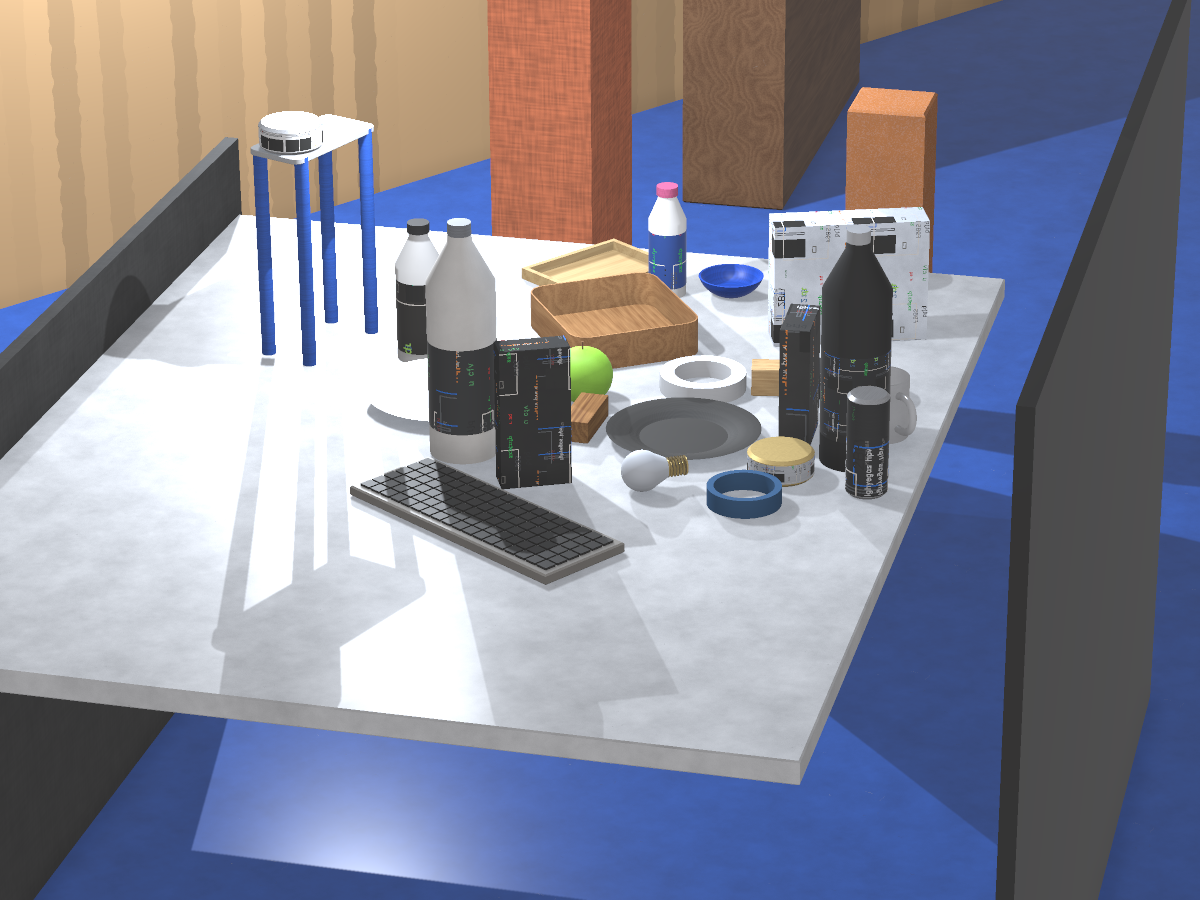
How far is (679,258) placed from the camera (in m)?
5.25

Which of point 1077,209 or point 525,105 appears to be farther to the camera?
point 1077,209

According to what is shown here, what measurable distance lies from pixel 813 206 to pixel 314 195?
39.02 inches

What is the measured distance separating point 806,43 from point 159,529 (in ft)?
10.54

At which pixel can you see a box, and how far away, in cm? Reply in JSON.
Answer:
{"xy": [533, 412], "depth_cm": 465.0}

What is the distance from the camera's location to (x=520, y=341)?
182.72 inches

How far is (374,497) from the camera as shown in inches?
182.49

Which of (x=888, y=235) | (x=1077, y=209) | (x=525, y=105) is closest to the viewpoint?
(x=888, y=235)

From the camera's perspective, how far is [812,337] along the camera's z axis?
4.74 meters

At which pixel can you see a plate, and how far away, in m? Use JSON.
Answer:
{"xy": [684, 427], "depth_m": 4.847}

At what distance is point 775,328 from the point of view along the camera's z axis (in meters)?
5.09

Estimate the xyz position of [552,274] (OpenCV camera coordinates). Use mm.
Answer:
(-68, -250, 5349)

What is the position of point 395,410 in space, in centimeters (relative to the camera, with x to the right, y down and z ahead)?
(-26.6, -5.1, 488.2)

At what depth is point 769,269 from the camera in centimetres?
510.6

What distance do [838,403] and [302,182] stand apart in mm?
793

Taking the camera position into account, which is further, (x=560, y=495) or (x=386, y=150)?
(x=386, y=150)

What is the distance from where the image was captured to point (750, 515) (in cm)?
459.9

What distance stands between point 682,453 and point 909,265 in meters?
0.51

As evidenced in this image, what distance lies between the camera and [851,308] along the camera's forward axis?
182.41 inches
